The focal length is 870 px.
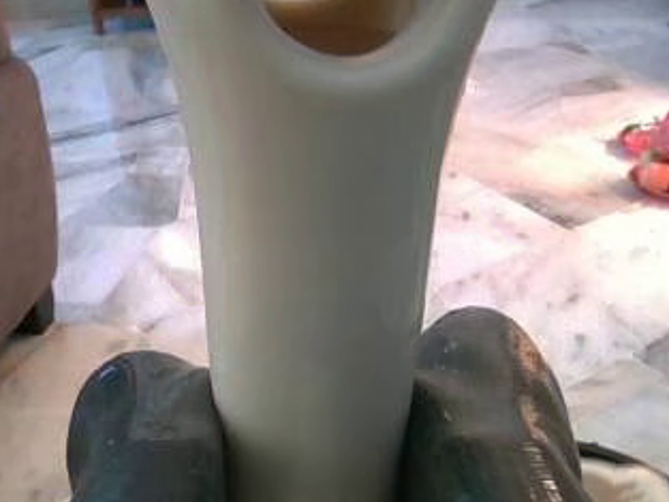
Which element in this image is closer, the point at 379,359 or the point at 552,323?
the point at 379,359

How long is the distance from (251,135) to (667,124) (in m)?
1.744

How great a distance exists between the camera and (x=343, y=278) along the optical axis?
7.5 centimetres

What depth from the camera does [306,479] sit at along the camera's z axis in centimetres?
8.4

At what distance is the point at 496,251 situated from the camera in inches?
61.65

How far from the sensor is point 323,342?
0.078 meters

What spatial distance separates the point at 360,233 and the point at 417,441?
25 mm

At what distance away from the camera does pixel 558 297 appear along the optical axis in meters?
1.432

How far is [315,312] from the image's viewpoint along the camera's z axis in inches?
2.99

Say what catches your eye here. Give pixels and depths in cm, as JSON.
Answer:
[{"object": "broom handle", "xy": [315, 225], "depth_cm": 7.1}]

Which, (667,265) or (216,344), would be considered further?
(667,265)

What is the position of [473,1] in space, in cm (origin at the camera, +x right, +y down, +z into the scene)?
(1.0, -1.8, 6.7)

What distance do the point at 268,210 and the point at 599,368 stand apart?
4.196ft

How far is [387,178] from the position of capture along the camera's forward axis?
7.0cm

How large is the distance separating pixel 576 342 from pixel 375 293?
1.309 meters

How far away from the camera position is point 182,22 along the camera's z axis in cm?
6.5

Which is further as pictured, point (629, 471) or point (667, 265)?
point (667, 265)

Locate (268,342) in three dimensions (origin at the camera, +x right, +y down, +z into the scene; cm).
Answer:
(-0.6, 0.8, 7.8)
